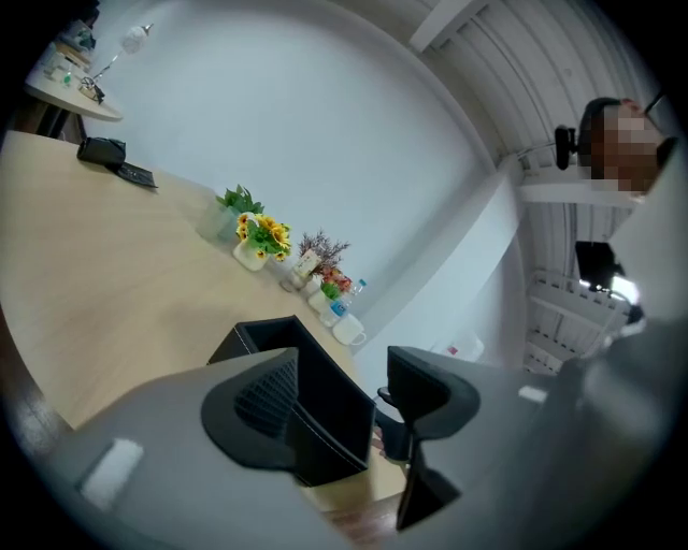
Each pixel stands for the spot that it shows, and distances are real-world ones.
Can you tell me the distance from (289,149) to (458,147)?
1333 millimetres

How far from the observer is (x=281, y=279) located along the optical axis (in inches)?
24.38

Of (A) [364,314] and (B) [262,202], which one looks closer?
(B) [262,202]

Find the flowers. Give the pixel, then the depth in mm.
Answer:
(259, 234), 433 mm

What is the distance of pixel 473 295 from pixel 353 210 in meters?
1.141

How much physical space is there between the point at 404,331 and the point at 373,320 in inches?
8.75

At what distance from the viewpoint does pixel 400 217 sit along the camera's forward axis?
105.6cm

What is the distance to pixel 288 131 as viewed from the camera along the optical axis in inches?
29.30

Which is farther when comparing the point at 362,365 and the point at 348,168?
the point at 362,365

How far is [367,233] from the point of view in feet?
3.412

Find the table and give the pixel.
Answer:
[106, 279]

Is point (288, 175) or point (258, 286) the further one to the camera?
point (288, 175)

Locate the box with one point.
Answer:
[321,425]

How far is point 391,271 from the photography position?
1.157 m

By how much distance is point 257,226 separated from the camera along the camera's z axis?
0.431m

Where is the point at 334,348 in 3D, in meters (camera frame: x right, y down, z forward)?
(-0.031, 0.242, 0.502)

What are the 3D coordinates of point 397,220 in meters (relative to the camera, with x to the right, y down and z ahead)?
(0.364, -0.374, 1.058)

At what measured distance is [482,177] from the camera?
1.104m

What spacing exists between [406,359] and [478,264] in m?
1.390

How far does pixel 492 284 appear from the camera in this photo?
1471 mm
